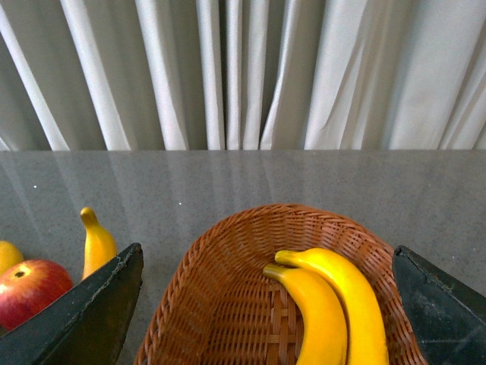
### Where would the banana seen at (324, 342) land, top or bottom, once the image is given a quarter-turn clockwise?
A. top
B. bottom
B

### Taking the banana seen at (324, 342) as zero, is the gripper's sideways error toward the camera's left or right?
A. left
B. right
A

